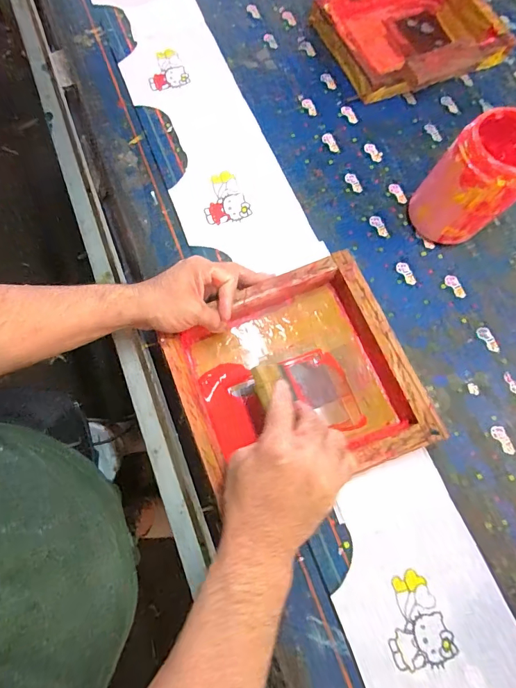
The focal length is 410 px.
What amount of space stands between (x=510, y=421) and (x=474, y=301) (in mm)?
152

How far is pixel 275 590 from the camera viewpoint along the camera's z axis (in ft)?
1.15

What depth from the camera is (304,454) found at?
37.9cm

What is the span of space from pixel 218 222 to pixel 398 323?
0.27m

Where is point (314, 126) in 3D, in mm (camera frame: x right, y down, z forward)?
(79, -338, 626)

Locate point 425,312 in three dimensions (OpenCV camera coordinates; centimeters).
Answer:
(20.6, -4.5, 56.4)

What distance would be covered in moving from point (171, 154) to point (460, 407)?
51.6 cm

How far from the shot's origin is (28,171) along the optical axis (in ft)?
5.67

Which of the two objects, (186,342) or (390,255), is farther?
(390,255)

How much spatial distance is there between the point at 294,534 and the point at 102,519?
6.92 inches

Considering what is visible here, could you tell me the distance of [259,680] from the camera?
0.32 meters

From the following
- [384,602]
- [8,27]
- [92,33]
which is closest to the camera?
[384,602]

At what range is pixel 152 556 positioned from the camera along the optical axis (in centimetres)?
122.8

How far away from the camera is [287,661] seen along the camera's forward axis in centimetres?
45.2

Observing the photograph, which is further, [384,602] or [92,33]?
[92,33]

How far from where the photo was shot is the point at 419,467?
51.4 centimetres

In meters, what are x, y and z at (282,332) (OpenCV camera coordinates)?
(0.024, -0.017, 0.529)

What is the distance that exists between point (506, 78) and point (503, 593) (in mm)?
733

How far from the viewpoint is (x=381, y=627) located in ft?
1.53

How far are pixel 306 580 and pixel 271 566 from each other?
0.14 metres

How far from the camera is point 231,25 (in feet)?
2.20

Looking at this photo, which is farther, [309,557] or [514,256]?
[514,256]

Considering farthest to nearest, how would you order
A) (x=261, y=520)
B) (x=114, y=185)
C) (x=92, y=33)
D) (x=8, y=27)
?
(x=8, y=27)
(x=92, y=33)
(x=114, y=185)
(x=261, y=520)
